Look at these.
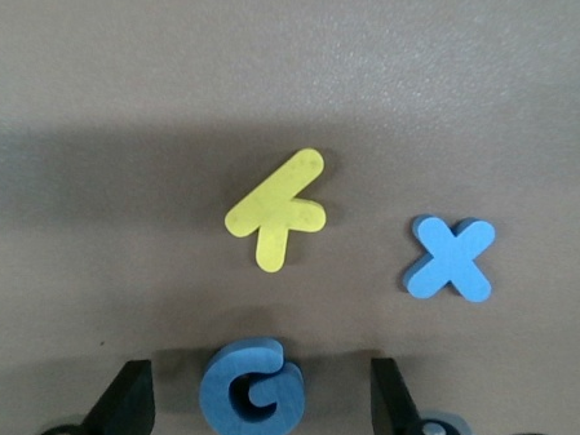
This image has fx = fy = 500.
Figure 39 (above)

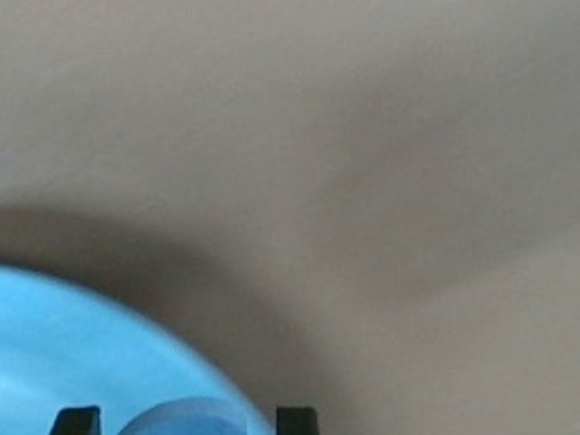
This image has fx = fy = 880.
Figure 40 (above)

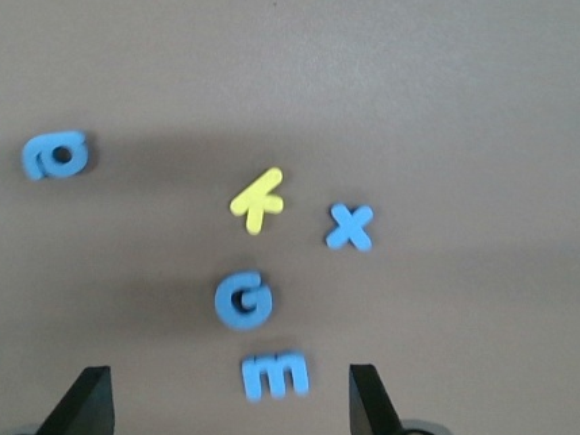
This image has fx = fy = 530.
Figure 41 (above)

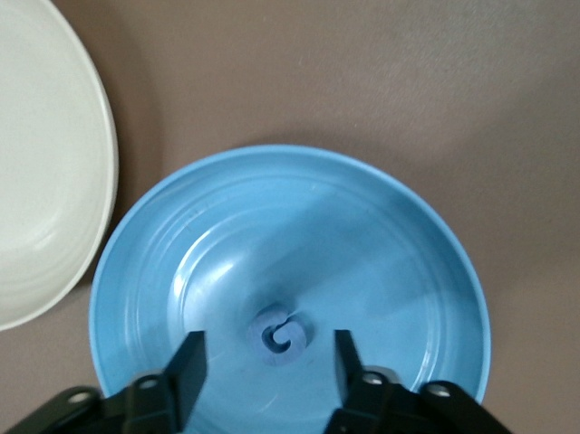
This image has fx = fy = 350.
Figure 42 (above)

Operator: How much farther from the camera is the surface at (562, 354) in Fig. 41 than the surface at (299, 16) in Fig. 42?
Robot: 14.3 cm.
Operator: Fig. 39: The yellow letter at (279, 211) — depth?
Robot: 14.0 cm.
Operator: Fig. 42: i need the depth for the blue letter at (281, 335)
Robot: 18.3 cm.
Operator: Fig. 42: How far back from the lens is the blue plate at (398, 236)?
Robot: 17.2 cm.
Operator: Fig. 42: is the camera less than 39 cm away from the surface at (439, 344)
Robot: Yes.
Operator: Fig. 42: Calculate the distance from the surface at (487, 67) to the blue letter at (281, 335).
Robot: 16.7 cm.
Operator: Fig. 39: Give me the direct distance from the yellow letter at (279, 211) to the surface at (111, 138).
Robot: 5.3 cm.
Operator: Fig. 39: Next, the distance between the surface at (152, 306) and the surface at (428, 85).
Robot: 10.4 cm.
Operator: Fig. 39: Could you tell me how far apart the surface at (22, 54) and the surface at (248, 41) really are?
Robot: 6.4 cm.
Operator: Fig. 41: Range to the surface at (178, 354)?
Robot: 30.3 cm.
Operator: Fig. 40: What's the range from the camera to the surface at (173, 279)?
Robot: 23.5 cm.
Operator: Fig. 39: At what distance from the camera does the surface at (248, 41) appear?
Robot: 13.9 cm.
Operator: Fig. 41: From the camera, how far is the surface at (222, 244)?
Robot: 29.2 cm.
